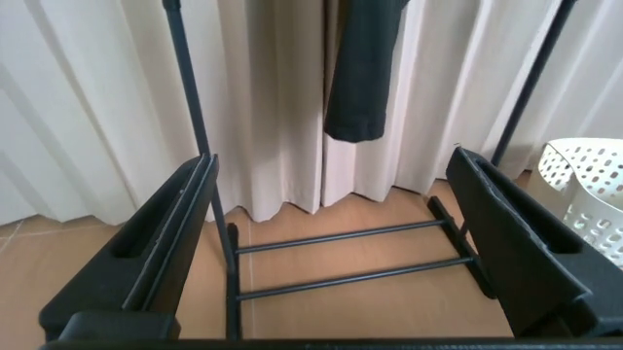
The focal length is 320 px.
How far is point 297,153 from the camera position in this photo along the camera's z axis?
104.1 centimetres

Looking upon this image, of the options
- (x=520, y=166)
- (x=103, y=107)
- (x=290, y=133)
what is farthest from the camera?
(x=520, y=166)

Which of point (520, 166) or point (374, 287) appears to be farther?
point (520, 166)

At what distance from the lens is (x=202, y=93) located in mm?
853

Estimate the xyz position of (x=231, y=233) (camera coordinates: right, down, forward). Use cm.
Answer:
(-26.4, 20.3, 109.4)

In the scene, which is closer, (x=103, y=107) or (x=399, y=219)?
(x=103, y=107)

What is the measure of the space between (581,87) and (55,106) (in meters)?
1.633

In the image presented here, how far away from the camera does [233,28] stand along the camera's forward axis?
760 millimetres

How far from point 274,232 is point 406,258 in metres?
0.451

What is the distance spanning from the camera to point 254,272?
3.270ft

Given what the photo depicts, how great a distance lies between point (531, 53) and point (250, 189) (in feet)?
3.158

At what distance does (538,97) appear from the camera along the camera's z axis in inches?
42.06

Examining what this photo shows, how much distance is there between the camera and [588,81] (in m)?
1.056

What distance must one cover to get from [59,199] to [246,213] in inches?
24.97

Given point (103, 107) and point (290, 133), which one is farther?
point (290, 133)

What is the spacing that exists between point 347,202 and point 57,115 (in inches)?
37.86

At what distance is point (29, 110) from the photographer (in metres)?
0.862

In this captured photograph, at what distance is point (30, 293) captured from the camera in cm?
94.8

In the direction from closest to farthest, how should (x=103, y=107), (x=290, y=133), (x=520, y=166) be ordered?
(x=103, y=107) < (x=290, y=133) < (x=520, y=166)

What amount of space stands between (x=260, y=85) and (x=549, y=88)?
0.951 meters

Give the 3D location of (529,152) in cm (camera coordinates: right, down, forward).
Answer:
(84.6, -8.7, 120.6)

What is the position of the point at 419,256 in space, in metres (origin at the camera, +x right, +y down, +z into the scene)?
(0.364, 0.267, 1.041)

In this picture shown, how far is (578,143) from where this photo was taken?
3.310 ft
